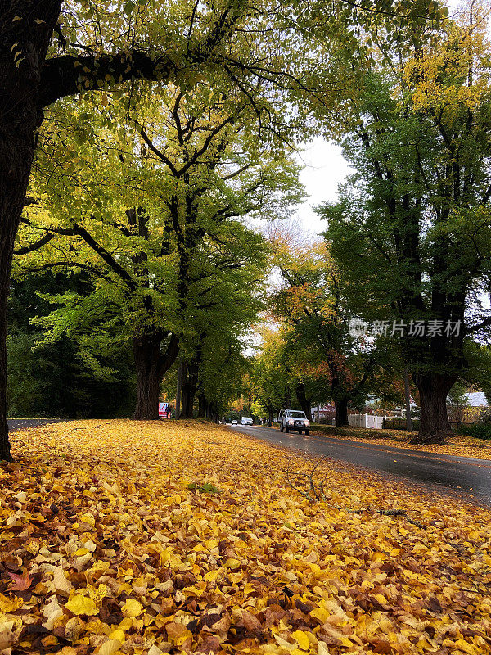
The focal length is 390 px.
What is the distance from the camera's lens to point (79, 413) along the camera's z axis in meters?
27.4

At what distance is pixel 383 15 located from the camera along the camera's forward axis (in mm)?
5801

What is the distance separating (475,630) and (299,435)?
23.6m

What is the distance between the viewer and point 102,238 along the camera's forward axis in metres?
10.6

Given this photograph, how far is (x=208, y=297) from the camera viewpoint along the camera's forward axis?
54.6ft

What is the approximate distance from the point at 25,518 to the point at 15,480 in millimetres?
1158

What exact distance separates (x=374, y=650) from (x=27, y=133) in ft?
18.2

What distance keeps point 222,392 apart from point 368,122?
80.9 ft

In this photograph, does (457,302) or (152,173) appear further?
(457,302)

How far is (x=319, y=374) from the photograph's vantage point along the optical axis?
94.0 ft

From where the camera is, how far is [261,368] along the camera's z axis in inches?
1720

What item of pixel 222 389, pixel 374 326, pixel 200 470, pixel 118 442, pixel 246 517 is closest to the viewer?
pixel 246 517

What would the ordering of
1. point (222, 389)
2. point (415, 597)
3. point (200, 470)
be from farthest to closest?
point (222, 389), point (200, 470), point (415, 597)

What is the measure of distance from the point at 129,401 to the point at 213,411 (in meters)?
20.5

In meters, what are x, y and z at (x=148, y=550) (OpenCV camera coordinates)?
(-0.68, 1.56, 2.69)

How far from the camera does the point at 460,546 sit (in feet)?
13.2

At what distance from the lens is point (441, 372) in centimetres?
1809

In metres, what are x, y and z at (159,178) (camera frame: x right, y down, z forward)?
(-2.16, -3.73, 9.63)

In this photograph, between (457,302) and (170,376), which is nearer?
(457,302)

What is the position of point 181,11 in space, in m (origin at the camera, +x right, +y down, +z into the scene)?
(-1.38, -6.79, 8.30)

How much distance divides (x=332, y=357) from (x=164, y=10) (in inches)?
881

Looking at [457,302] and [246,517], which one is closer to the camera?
[246,517]

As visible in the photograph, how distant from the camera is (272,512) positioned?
4.18 metres
